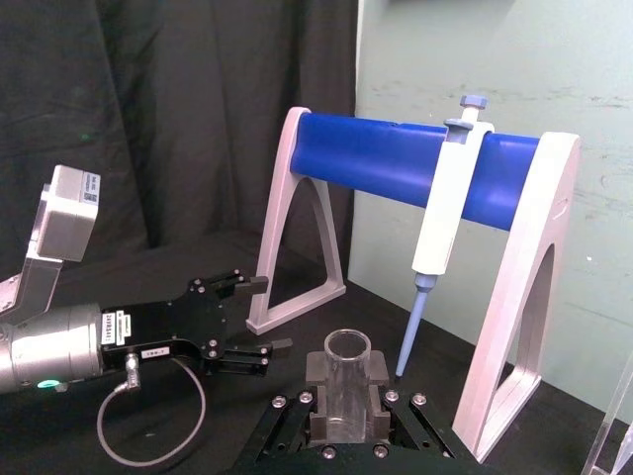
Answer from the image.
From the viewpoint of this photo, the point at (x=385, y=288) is 1.009m away.
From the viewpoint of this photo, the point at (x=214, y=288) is 0.364m away.
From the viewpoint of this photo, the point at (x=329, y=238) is 0.548m away.
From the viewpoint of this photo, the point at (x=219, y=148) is 0.763m away.
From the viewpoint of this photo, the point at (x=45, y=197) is 0.210m away.
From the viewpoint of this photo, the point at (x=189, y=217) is 0.784m away.
